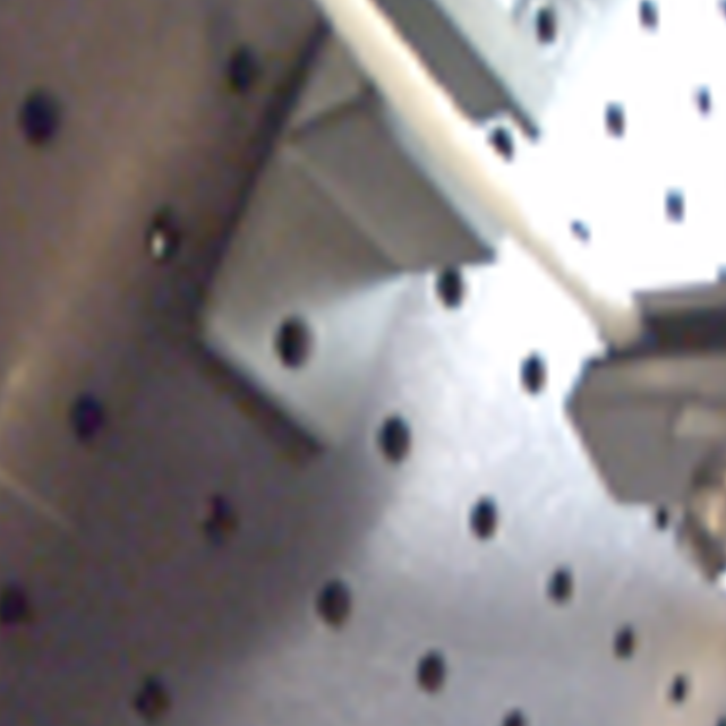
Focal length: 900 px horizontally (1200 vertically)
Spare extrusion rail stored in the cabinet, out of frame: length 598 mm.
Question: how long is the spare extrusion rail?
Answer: The spare extrusion rail is 598 mm long.

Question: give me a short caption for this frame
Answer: Blurry close-up of metal parts on a perforated surface

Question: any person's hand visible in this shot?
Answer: No, no hand in view.

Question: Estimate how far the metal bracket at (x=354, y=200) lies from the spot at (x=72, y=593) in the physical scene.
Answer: Approximately 0.063m.

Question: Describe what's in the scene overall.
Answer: A blurry close-up shows a grey surface dotted with rows of dark holes, with an angular grey metal-looking piece on it. A pale rod-like part runs diagonally from the top toward another grey part at the right edge. The upper right is brightly lit, while the left side is in shadow.

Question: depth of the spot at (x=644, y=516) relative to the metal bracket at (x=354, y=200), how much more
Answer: It's 0.052m deeper.

